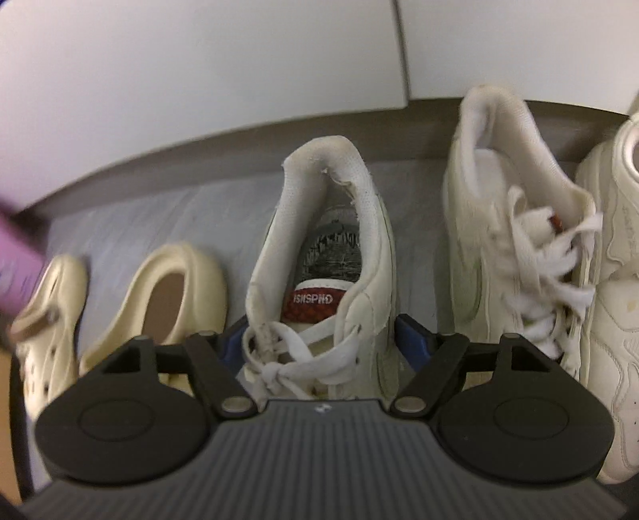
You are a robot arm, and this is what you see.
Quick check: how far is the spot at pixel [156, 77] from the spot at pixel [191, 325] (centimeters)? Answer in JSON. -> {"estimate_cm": 17.4}
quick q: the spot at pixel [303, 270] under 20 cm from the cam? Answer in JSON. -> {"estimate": true}
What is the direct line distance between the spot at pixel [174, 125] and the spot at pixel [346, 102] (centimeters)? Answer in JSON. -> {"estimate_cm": 13.5}
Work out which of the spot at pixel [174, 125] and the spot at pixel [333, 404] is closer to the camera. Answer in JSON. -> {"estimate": "spot at pixel [333, 404]"}
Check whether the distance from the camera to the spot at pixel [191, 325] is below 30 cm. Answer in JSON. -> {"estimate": true}
